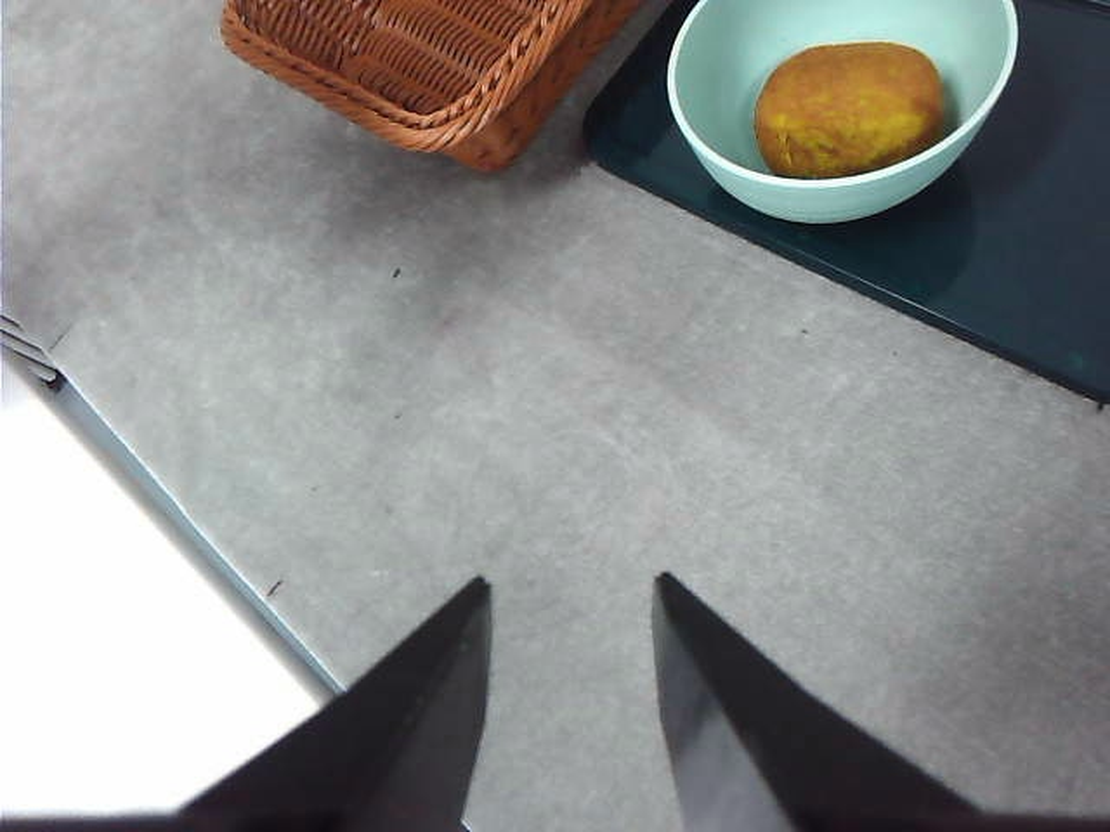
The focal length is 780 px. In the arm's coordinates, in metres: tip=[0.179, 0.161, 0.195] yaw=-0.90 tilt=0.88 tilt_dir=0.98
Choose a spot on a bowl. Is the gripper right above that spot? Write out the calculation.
Bowl: pixel (845, 193)
Where the gripper would land: (737, 707)
Error right in the image ≈ 0.059 m
Error up in the image ≈ 0.161 m
Image right, in the arm's axes = (cos(yaw), sin(yaw)) = (cos(-0.90), sin(-0.90)) = (0.622, -0.783)
Image up, in the arm's axes = (-sin(yaw), cos(yaw)) = (0.783, 0.622)
Move = error right × image right + error up × image up = 0.059 × (0.622, -0.783) + 0.161 × (0.783, 0.622) = (0.163, 0.054) m
New position = tip + move = (0.179, 0.161) + (0.163, 0.054) = (0.342, 0.215) m
Length of the move = √(0.163² + 0.054²) = 0.172 m
Lined up (within 0.02 m)? 0.172 ≥ 0.02, so no
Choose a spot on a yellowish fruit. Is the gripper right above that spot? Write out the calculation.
Yellowish fruit: pixel (848, 108)
Where the gripper would land: (737, 707)
Error right in the image ≈ 0.065 m
Error up in the image ≈ 0.198 m
Image right, in the arm's axes = (cos(yaw), sin(yaw)) = (cos(-0.90), sin(-0.90)) = (0.622, -0.783)
Image up, in the arm's axes = (-sin(yaw), cos(yaw)) = (0.783, 0.622)
Move = error right × image right + error up × image up = 0.065 × (0.622, -0.783) + 0.198 × (0.783, 0.622) = (0.195, 0.072) m
New position = tip + move = (0.179, 0.161) + (0.195, 0.072) = (0.374, 0.233) m
Length of the move = √(0.195² + 0.072²) = 0.208 m
Lined up (within 0.02 m)? 0.208 ≥ 0.02, so no
